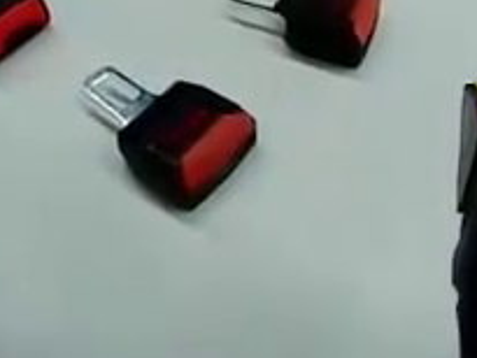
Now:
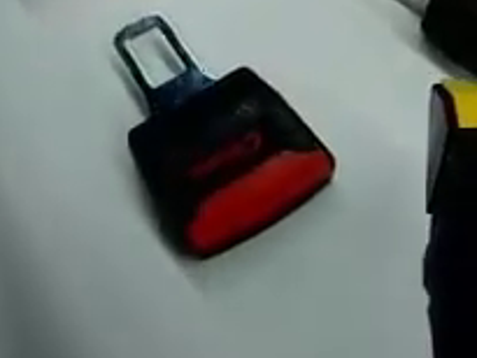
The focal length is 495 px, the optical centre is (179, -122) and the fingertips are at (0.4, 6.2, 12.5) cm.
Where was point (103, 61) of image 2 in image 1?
[73, 106]
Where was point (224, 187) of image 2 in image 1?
[195, 143]
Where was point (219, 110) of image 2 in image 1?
[176, 101]
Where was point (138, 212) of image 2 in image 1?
[132, 190]
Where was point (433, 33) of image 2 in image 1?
[294, 44]
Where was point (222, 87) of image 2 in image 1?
[168, 94]
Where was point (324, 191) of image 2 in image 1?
[254, 146]
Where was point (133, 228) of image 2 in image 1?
[132, 203]
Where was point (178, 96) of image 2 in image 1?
[141, 106]
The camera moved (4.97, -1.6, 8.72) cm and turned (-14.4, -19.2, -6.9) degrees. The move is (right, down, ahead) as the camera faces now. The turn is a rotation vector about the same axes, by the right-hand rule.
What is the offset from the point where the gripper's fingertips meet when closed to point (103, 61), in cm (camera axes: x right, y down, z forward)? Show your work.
Match in image 1: (73, 106)
Lens distortion: too large to triangulate
Estimated depth ≈ 18.6 cm
Right of the camera ≈ -3.0 cm
Down from the camera ≈ 7.3 cm
Offset = (right, down, depth) - fingertips = (-3.0, 7.3, 18.6) - (0.4, 6.2, 12.5) = (-3.4, 1.1, 6.1) cm
If I closed now, would that point be between the fingertips? no
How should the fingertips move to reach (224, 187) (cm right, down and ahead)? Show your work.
Match in image 1: (195, 143)
Lens distortion: significant, but it mostly cancels in the depth
Corrected for the turn = (195, 143) rotated by (14.4, 19.2, 6.9) degrees = (335, 18)
Parallax in y = 18 - 187 = -169 px
Pixels from centre = 18 - (-122) = 140 px
Depth = (focal length · move down - pixels from centre · move ahead) / parallax = (495 · (-1.6) - 140 · 8.72) / (-169) = (-792 - 1220.8) / (-169) = -2012.8 / (-169) = 11.9 cm
Right of the camera ≈ 1.3 cm
Down from the camera ≈ 8.7 cm
Offset = (right, down, depth) - fingertips = (1.3, 8.7, 11.9) - (0.4, 6.2, 12.5) = (0.9, 2.5, -0.6) cm
If I closed now, would that point be between the fingertips? no
